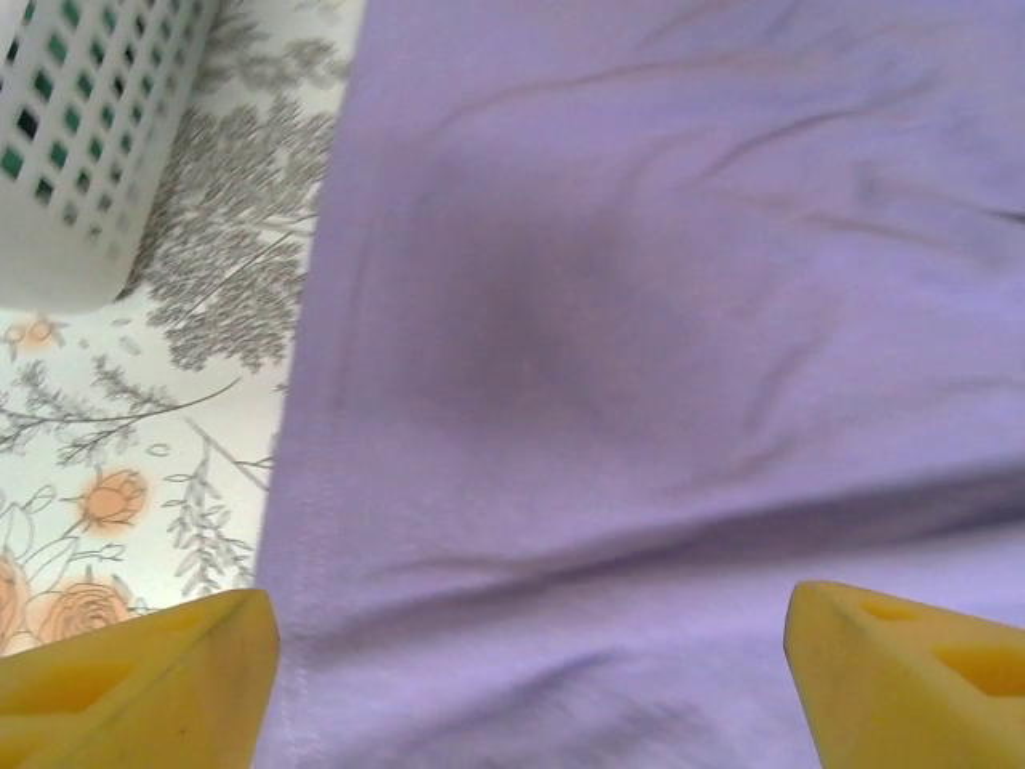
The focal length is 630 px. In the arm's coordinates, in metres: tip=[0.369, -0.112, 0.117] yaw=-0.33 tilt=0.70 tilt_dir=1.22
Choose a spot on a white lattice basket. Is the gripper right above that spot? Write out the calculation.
White lattice basket: pixel (80, 144)
Going straight down, the gripper lands at: (524, 579)
Offset right in the picture ~ -0.126 m
Offset up in the picture ~ 0.124 m
Picture right, in the arm's axes = (cos(yaw), sin(yaw)) = (cos(-0.33), sin(-0.33)) = (0.946, -0.324)
Picture up, in the arm's axes = (-sin(yaw), cos(yaw)) = (0.324, 0.946)
Move = offset right * picture right + offset up * picture up = -0.126 * (0.946, -0.324) + 0.124 * (0.324, 0.946) = (-0.079, 0.158) m
Target = tip + move = (0.369, -0.112) + (-0.079, 0.158) = (0.290, 0.046) m
Length of the move = sqrt((-0.079)**2 + 0.158**2) = 0.177 m
Lined up (within 0.02 m)? 0.177 >= 0.02, so no
